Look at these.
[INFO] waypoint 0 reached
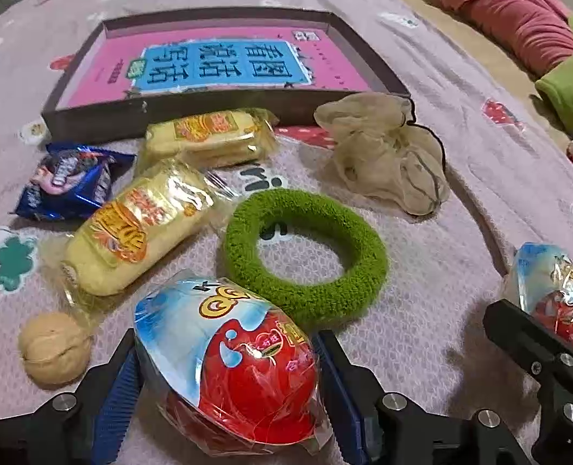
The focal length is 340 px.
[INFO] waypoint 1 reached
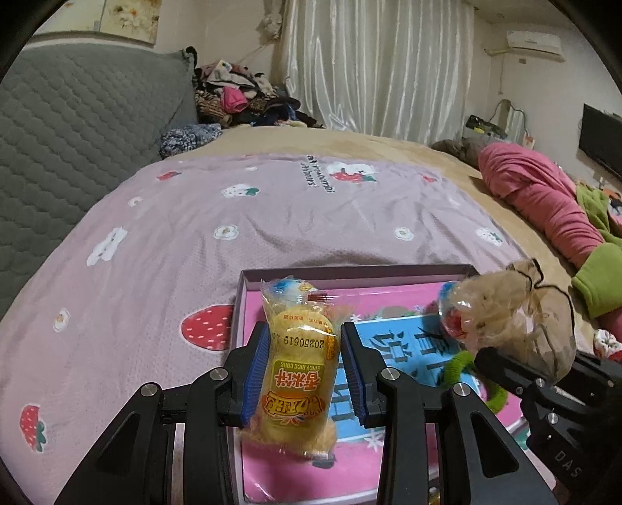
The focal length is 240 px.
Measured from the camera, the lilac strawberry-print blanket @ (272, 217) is thirty-seven centimetres away.
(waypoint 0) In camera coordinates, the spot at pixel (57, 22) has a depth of thirty-eight centimetres.
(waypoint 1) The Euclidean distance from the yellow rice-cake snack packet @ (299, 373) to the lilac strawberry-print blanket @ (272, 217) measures twenty-nine centimetres.
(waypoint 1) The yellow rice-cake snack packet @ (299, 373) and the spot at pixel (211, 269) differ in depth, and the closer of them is the yellow rice-cake snack packet @ (299, 373).
